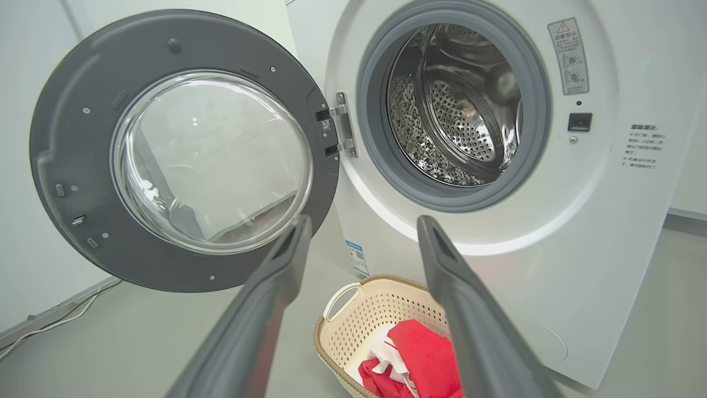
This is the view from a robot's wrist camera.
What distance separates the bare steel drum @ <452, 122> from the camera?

47.0 cm

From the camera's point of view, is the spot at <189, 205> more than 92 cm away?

no

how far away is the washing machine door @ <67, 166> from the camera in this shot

31.8 cm

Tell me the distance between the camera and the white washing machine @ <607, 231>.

30.6 cm

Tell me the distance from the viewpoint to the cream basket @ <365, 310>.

59.6 cm

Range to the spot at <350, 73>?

49.3 cm

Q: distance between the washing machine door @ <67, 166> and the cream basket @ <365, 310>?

53.8 cm

